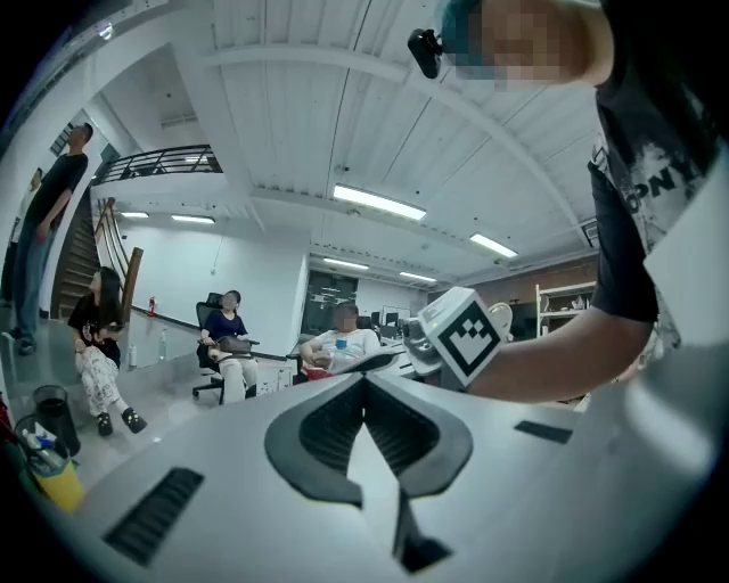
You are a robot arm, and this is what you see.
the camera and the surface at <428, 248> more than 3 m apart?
Yes.

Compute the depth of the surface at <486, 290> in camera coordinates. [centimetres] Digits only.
415.3

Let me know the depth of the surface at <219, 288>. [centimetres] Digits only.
300.2

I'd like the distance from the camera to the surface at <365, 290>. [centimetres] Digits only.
466.4

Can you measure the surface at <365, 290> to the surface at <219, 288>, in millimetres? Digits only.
3502

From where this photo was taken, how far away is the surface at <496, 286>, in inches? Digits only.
154.6

